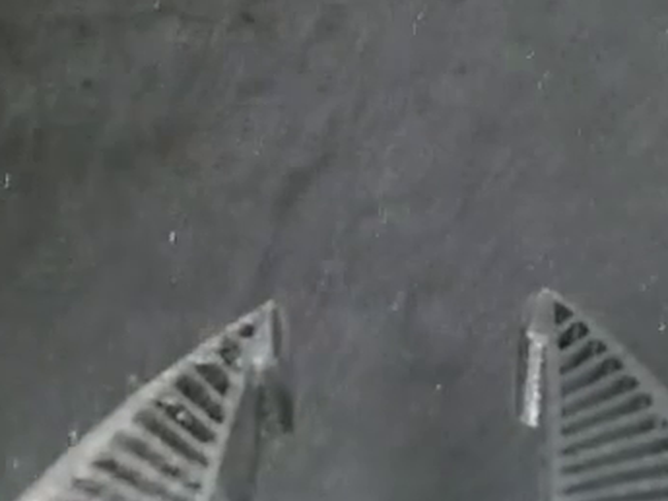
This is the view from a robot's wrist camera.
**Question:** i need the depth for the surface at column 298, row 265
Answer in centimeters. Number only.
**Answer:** 18.3

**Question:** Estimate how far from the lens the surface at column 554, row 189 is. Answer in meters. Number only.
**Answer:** 0.195

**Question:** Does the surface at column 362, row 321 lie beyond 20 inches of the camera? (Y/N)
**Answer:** N

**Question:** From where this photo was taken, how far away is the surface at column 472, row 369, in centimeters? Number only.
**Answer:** 18.3

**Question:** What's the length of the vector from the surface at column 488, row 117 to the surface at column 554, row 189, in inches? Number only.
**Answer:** 0.9

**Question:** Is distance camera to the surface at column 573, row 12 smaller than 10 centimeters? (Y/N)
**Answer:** N

